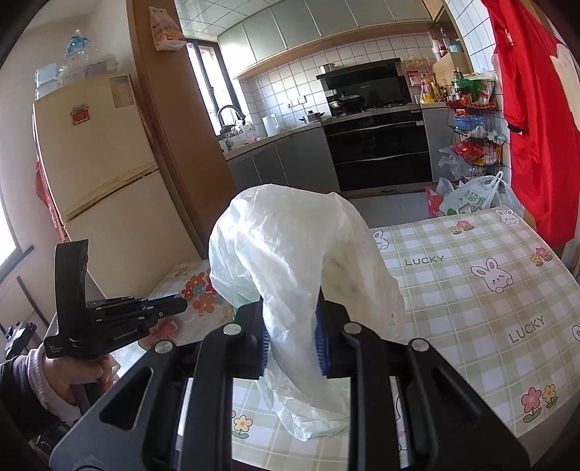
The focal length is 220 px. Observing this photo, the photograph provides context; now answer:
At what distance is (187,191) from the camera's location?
2.871 ft

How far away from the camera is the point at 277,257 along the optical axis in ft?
0.302

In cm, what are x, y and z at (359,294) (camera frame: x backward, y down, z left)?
(-12.9, 3.9, -4.3)

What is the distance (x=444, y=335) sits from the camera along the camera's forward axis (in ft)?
0.848

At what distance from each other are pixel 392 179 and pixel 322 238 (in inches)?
80.09

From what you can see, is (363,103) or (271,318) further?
(363,103)

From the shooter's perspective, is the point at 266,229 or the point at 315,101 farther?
the point at 315,101

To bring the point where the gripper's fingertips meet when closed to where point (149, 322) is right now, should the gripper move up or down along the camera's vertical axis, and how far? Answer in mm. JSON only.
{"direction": "down", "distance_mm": 52}

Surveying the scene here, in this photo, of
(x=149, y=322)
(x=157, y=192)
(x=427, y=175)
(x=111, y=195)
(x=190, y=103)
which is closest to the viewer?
(x=149, y=322)

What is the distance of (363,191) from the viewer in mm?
2028

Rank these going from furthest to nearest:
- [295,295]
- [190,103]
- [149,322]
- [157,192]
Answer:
[190,103], [157,192], [149,322], [295,295]

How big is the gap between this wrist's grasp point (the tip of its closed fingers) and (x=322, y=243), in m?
0.044

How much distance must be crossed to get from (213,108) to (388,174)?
75.49 inches

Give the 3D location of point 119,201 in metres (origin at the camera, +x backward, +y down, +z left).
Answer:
(-0.633, -0.110, 0.623)

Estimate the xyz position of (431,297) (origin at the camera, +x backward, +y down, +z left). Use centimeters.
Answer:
(-33.3, 11.8, -25.5)

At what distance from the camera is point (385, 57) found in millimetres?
1642

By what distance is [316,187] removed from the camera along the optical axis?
86.41 inches

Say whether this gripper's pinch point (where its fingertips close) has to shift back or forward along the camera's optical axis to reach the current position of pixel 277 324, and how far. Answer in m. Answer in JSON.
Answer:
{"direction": "back", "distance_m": 0.042}

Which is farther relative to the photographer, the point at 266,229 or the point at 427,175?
the point at 427,175

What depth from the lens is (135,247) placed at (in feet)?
2.248

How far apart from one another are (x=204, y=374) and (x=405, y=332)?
13.51 inches

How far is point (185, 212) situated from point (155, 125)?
16.49 inches

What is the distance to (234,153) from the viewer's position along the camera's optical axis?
1.245 meters

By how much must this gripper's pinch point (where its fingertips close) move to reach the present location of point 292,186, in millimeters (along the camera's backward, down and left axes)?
(-1801, -437, -18)

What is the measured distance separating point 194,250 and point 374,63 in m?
2.279

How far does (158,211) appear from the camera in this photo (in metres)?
0.787

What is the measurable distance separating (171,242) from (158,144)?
1.385 ft
